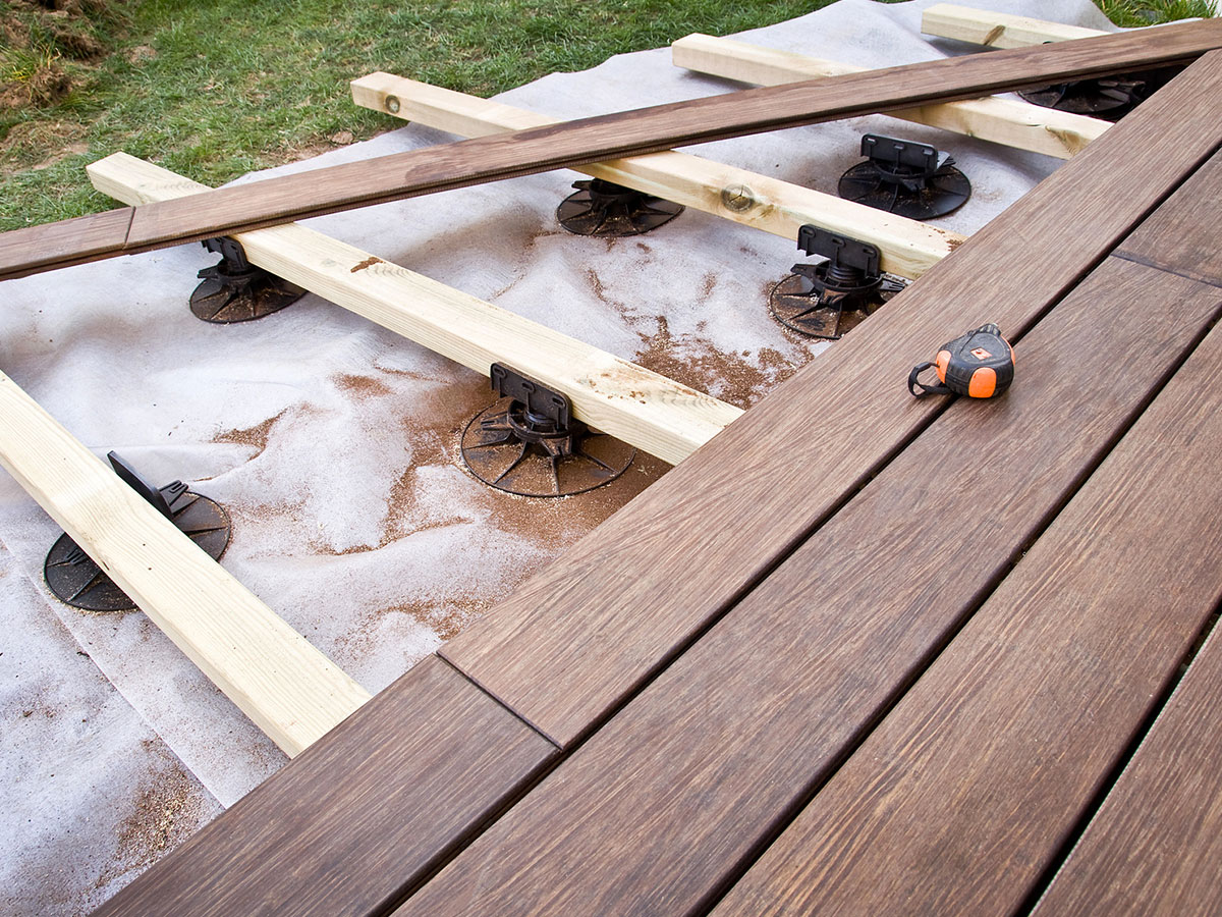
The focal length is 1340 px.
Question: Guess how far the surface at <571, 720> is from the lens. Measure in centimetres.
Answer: 97.0

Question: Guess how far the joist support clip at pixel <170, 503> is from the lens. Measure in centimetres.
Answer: 145.1

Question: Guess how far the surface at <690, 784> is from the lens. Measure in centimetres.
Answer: 93.8

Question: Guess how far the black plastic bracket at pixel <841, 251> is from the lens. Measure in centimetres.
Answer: 166.4

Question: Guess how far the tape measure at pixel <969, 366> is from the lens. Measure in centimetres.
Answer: 114.8

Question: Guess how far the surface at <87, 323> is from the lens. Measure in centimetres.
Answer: 178.5

